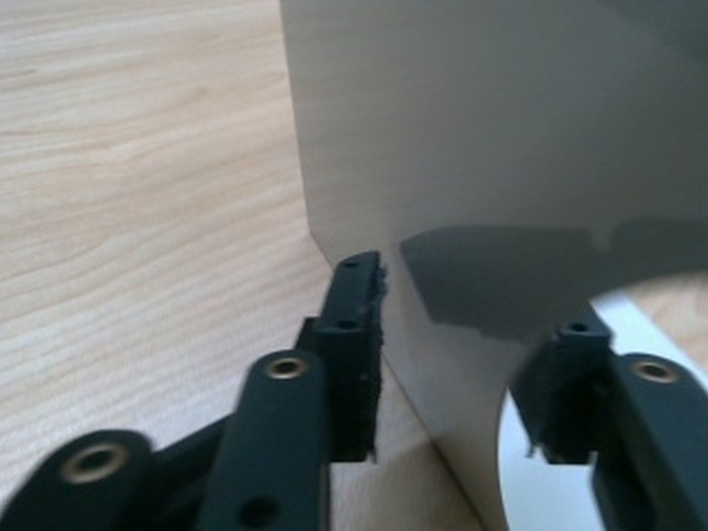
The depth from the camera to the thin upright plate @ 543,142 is 5.9 cm.
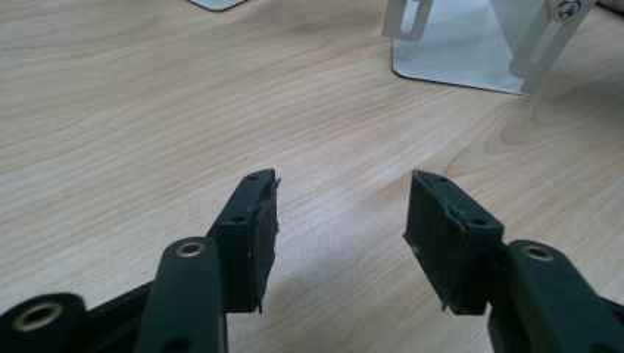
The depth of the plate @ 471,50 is 22.9 cm.
